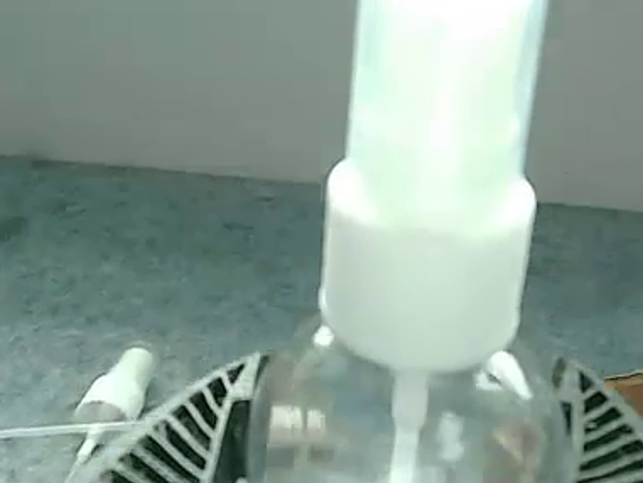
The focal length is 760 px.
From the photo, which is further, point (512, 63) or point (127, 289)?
point (127, 289)

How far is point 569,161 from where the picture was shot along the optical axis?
45.1 cm

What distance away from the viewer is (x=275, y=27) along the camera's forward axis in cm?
43.9

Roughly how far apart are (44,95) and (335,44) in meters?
0.190

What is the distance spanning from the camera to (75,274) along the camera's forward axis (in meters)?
0.402

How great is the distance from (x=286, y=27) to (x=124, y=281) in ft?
0.559

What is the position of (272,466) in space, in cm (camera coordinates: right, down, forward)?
(-0.6, 2.9, 10.0)

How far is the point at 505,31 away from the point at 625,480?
0.055 meters

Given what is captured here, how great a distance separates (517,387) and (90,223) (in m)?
0.386

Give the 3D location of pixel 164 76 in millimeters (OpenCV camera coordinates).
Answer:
(-96, -101, 466)

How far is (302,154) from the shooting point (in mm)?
478

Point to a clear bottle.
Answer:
[431, 431]

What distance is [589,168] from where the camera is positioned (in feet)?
1.481

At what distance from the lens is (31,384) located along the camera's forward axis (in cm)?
33.3

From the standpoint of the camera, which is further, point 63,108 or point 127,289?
point 63,108

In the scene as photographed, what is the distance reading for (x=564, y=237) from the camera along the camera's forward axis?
0.435 m

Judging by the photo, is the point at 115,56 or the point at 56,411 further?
the point at 115,56

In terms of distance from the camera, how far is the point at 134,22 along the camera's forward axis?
452 mm
